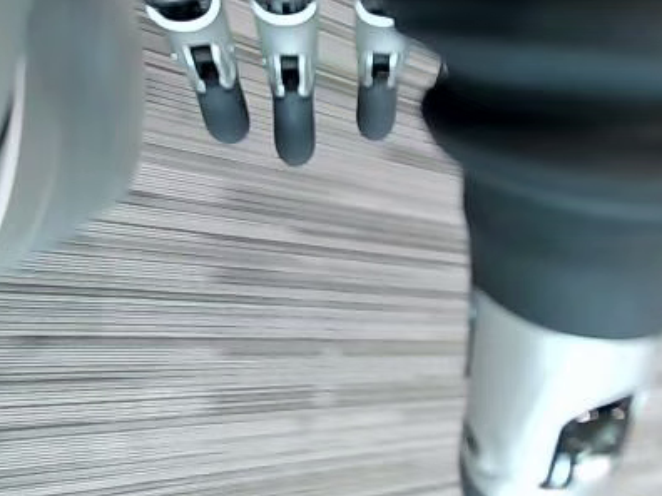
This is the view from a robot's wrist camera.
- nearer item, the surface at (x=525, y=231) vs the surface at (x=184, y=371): surface at (x=525, y=231)
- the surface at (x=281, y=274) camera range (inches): 26
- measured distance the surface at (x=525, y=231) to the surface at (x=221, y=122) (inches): 6
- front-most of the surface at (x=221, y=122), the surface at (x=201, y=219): surface at (x=221, y=122)
